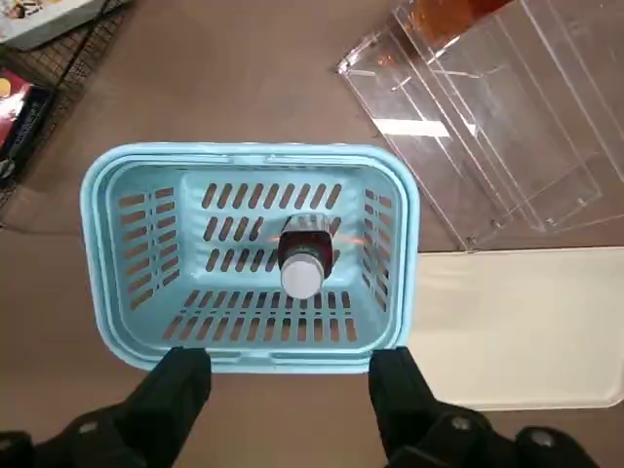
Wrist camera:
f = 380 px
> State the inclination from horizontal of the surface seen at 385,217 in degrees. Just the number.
85
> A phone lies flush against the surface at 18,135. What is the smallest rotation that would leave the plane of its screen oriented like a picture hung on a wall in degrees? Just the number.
2
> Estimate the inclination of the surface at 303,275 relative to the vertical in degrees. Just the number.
86
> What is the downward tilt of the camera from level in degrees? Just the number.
78
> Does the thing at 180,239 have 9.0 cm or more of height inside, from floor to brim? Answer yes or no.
yes
